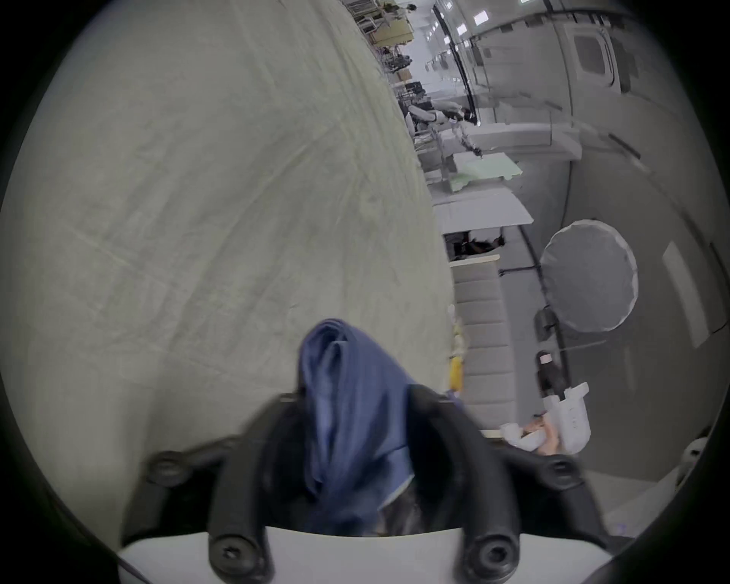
1. Please report the distance between the lens and point <373, 153>.
(A) 87.9 cm
(B) 28.4 cm
(C) 49.9 cm
(D) 154.6 cm
B
2. Please report the distance between the lens and point <450, 116>.
(A) 272.4 cm
(B) 38.3 cm
(C) 73.7 cm
(D) 141.7 cm
A
3. Please report the distance between the lens and point <205, 139>.
(A) 4.1 cm
(B) 6.5 cm
B
4. Please report the distance between the lens and point <372, 244>.
(A) 66.9 cm
(B) 112.4 cm
(C) 23.7 cm
(D) 39.8 cm
C
5. Please report the distance between the lens and point <486, 376>.
(A) 37.9 cm
(B) 62.0 cm
(C) 23.2 cm
(D) 101.3 cm
D
